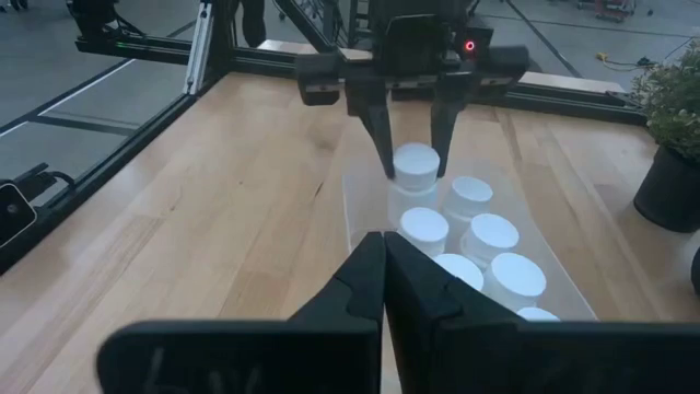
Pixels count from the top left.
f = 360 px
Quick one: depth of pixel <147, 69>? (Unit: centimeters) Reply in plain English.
Measured from the camera, pixel <147, 69> is 267.6 cm away.
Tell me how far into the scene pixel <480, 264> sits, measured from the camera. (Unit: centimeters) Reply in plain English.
Looking through the camera, pixel <480, 264> is about 26.0 cm away.
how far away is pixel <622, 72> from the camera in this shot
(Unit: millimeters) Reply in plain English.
In camera coordinates, pixel <622, 72> has a depth of 3027 mm.
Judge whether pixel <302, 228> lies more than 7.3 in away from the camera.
Yes.
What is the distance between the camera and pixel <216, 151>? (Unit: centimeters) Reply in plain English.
The range from the camera to pixel <216, 151> is 44.6 cm.
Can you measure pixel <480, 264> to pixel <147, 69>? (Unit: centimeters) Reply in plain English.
The distance separating pixel <480, 264> and pixel <147, 69> is roughly 309.0 cm.
